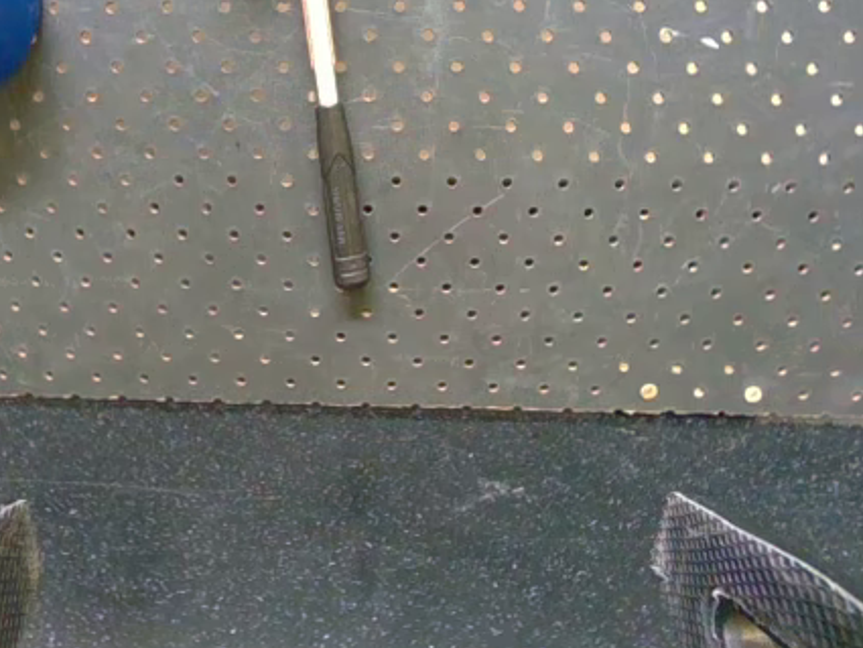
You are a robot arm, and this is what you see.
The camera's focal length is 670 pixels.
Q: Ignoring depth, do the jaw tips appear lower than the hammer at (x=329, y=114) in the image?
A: yes
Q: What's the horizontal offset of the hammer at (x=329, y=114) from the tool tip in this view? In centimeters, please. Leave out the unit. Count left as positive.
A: 1.3
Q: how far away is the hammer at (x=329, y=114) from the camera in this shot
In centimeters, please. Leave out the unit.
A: 29.6
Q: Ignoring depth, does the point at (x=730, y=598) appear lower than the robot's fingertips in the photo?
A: yes
